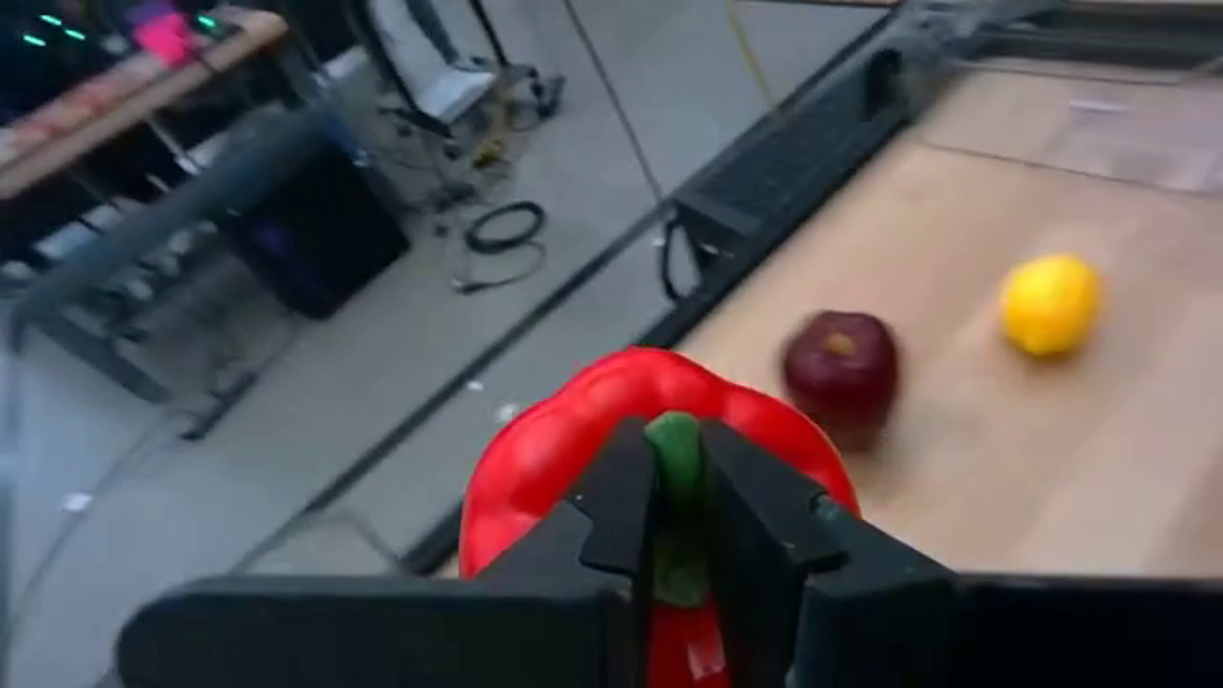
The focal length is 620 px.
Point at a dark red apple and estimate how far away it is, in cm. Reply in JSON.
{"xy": [843, 356], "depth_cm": 33.6}
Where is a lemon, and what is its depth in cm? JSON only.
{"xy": [1051, 293], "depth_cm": 36.0}
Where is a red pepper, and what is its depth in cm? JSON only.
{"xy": [643, 383], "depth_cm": 11.7}
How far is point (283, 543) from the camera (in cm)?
164.1
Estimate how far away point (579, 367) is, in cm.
172.0
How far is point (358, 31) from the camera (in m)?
2.71
